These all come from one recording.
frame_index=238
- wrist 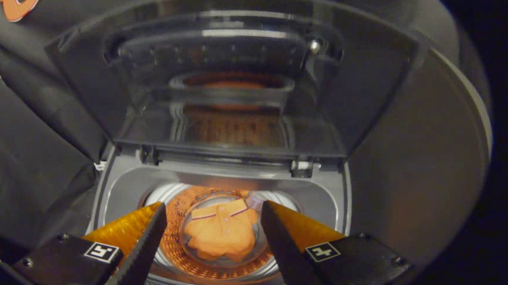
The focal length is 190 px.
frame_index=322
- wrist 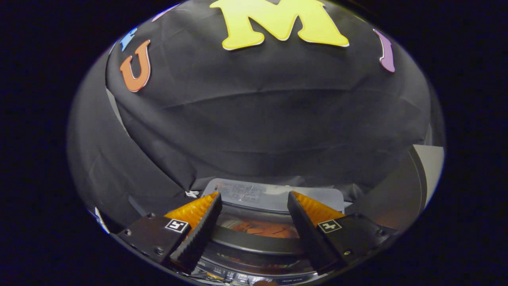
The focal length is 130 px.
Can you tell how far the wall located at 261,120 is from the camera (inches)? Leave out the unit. 13.4
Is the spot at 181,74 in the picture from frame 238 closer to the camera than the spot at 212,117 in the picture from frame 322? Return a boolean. true
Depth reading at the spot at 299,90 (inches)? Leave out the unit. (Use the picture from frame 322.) 10.1
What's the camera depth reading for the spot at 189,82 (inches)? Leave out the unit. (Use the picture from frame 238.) 5.6
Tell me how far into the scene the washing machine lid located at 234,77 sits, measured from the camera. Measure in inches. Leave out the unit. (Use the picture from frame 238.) 5.5
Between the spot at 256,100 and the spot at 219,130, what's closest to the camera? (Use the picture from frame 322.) spot at 256,100
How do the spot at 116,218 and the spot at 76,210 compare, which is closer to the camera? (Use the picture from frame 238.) spot at 116,218
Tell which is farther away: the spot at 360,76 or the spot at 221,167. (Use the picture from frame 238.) spot at 221,167
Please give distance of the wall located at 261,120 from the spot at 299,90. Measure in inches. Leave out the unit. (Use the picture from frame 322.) 5.3
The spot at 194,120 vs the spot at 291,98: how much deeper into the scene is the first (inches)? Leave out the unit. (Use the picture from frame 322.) 3.9
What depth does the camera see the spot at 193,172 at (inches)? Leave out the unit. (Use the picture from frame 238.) 9.4
